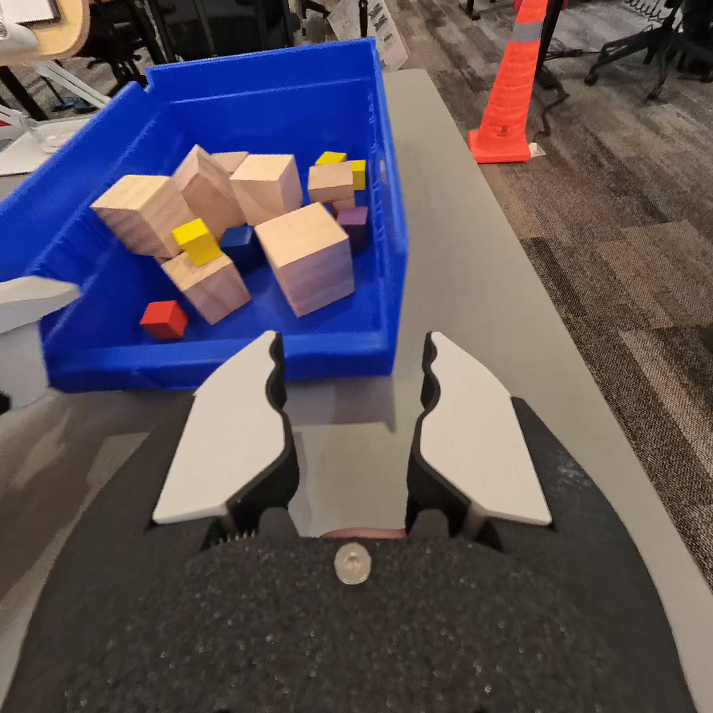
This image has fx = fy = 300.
What's the front-to-back distance from the grey table at (455, 239) to the orange cone at (509, 88), relative to the camera?
1088 millimetres
Along the optical axis, what's the offset from the wooden cube at (210, 285) to the point at (684, 81)?
1607 millimetres
How far is the point at (36, 172) from me, looking through this camera?
184 millimetres
What's the distance from my viewpoint to the point at (183, 228)?
204 millimetres
How far is the point at (369, 435) from me, looking through this camera?
179 millimetres
The point at (80, 99) — depth?
2698 millimetres
Camera-to-point at (289, 120) range?
307 millimetres
Depth of the point at (443, 453) from the viewer?
73 millimetres
